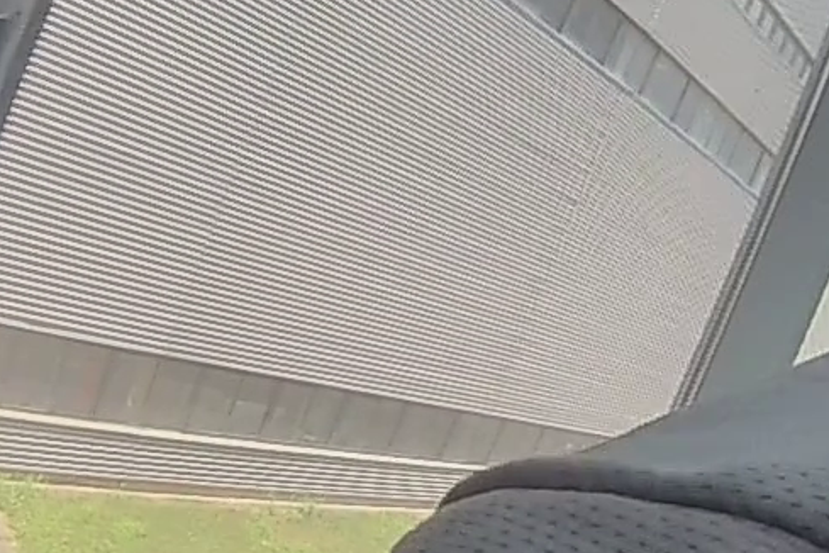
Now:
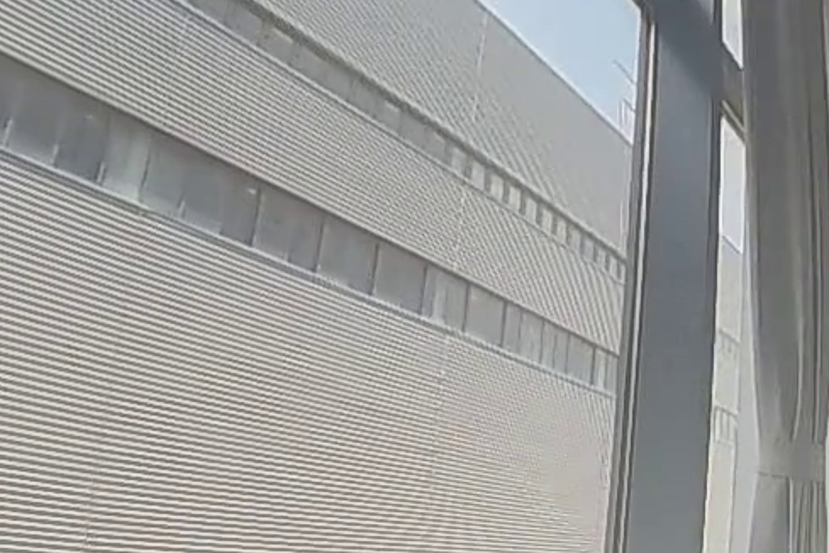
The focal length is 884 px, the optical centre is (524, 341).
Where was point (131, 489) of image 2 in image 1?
[287, 140]
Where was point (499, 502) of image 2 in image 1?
[619, 267]
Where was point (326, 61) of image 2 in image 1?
out of view
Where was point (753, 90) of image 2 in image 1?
out of view
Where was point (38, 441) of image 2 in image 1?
[211, 73]
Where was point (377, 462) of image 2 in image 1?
[524, 182]
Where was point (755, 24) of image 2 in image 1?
out of view
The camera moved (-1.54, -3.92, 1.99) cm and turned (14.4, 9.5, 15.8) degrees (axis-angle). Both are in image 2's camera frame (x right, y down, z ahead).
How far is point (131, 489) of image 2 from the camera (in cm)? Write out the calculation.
Same point in image 1: (287, 140)
Lens distortion: too large to triangulate
Depth ≈ 76.5 cm
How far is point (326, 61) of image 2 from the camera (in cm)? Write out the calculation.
Same point in image 1: out of view, so can't triangulate
Depth ≈ 96.1 cm
